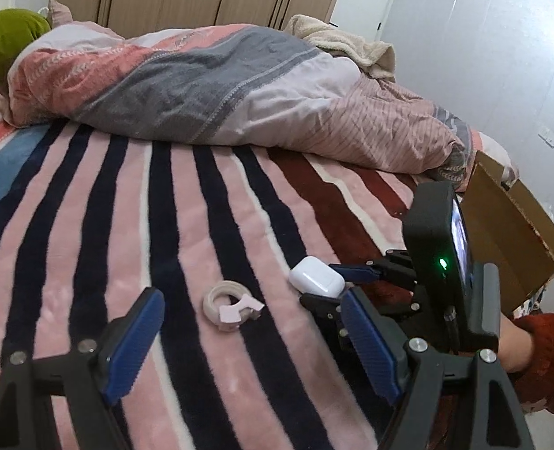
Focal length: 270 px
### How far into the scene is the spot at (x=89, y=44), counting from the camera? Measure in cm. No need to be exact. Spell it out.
Thirty-two centimetres.

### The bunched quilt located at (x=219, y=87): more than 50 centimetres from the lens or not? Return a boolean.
False

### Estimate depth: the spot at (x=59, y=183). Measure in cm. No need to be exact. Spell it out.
Twenty-five centimetres.

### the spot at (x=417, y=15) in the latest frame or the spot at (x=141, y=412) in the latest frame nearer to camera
The spot at (x=141, y=412) in the latest frame.

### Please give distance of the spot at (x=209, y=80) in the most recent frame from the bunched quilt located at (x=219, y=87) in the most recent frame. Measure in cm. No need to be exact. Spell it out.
Three centimetres.

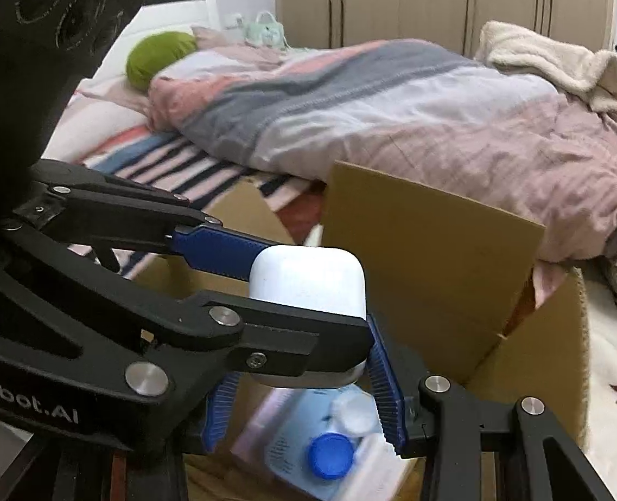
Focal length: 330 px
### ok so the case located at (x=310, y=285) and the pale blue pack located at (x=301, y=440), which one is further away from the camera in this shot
The pale blue pack.

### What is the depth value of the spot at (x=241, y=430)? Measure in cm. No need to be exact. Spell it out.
Twenty centimetres.

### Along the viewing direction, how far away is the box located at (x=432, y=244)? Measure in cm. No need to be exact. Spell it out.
Eighteen centimetres.

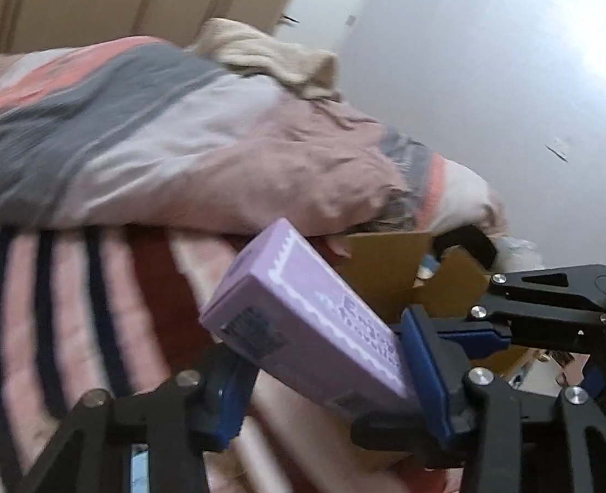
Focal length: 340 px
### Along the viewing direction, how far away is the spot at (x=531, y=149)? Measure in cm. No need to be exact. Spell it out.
One hundred sixty-six centimetres.

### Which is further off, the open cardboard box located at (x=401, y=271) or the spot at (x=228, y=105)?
The spot at (x=228, y=105).

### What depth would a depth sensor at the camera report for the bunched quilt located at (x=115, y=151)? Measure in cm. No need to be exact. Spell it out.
Thirty-eight centimetres.

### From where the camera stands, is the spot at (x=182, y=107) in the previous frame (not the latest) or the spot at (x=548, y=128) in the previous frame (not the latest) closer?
The spot at (x=548, y=128) in the previous frame (not the latest).

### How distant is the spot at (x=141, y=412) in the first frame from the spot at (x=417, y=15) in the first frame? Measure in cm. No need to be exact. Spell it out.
Three hundred twenty-four centimetres.

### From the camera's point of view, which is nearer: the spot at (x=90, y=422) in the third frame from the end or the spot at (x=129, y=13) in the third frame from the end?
The spot at (x=90, y=422) in the third frame from the end.

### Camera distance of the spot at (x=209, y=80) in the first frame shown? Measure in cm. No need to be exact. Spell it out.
Thirty-eight centimetres.

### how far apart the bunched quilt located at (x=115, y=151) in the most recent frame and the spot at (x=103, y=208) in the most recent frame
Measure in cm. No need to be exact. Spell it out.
Eight centimetres.

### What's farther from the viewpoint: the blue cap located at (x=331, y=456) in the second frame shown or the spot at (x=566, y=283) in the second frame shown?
The blue cap located at (x=331, y=456) in the second frame shown.

